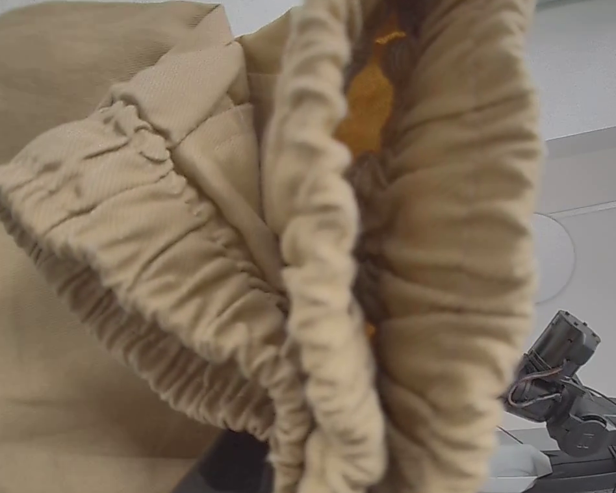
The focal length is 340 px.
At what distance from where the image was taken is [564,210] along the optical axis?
1.993m

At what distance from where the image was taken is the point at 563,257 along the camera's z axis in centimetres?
208.4

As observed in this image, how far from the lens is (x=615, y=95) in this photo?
1251mm

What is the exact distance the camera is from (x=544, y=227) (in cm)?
207.0

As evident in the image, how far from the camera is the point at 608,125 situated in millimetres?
1316

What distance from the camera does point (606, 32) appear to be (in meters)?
1.164
